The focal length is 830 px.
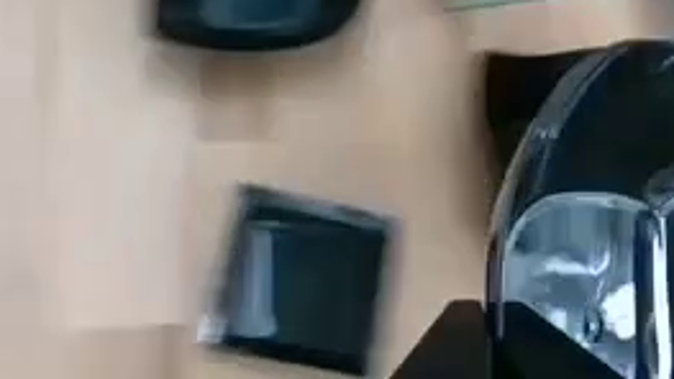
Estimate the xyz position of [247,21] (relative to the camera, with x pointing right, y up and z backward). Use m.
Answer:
(-0.032, 0.063, -0.315)

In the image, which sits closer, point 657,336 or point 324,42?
point 657,336

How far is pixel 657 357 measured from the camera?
0.11 m

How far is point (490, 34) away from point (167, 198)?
0.524 feet

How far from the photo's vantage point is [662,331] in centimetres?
11.0

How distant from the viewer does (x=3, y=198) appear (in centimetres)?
30.5

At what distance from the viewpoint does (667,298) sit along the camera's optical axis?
0.11m

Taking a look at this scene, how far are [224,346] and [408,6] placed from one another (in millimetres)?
166

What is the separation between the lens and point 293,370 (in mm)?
310

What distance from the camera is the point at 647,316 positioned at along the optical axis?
0.361ft

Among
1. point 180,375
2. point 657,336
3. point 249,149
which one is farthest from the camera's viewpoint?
point 249,149

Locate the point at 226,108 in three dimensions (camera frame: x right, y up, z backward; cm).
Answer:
(-4.2, 3.2, -33.2)

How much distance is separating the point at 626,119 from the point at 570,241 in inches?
0.86

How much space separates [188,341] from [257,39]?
114 mm

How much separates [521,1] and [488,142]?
7.6 cm

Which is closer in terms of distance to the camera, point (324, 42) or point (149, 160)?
point (149, 160)

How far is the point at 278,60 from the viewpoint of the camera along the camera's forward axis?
0.34m

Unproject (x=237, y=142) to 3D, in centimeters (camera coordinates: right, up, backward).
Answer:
(-3.8, 1.8, -33.0)

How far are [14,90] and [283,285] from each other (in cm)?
12.1

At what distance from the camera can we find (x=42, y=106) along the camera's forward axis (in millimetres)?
316

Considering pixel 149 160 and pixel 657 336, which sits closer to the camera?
pixel 657 336

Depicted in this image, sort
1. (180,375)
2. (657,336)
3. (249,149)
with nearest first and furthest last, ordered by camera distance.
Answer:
(657,336) < (180,375) < (249,149)

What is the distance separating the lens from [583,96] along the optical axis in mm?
119
